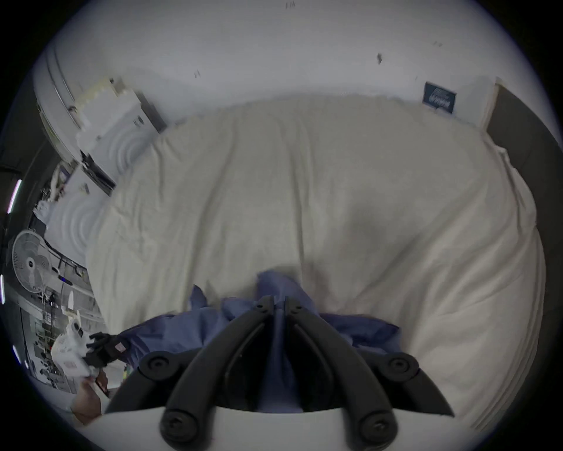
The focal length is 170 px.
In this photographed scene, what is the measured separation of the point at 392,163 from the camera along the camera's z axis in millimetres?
284

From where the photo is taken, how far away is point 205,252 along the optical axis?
11.67 inches

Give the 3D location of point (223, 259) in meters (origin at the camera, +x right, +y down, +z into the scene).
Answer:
(-0.103, 0.059, 0.279)

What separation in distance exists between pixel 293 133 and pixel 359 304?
43.1 cm

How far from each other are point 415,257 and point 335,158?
0.815 ft

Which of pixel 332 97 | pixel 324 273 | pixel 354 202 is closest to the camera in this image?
pixel 324 273

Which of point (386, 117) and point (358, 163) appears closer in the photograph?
point (358, 163)

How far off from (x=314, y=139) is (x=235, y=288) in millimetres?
378

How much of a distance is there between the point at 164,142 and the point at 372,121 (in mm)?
1097

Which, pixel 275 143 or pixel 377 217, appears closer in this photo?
pixel 377 217

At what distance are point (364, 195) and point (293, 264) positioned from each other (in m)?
0.17

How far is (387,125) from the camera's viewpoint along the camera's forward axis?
352 mm

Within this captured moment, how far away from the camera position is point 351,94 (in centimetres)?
50.9

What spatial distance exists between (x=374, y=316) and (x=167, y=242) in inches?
17.22

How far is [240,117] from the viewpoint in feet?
1.96

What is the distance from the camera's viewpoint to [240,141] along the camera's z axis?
0.46 m

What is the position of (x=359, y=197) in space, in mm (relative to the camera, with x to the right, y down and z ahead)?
(136, -50, 267)

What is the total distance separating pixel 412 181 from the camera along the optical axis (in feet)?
0.83

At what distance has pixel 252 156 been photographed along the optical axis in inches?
15.91

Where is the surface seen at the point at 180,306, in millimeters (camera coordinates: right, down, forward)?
(-191, 153, 254)

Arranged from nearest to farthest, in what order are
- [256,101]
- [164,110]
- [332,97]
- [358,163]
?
1. [358,163]
2. [332,97]
3. [256,101]
4. [164,110]

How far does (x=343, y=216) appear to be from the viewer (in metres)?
0.26

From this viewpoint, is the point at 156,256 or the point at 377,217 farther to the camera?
the point at 156,256
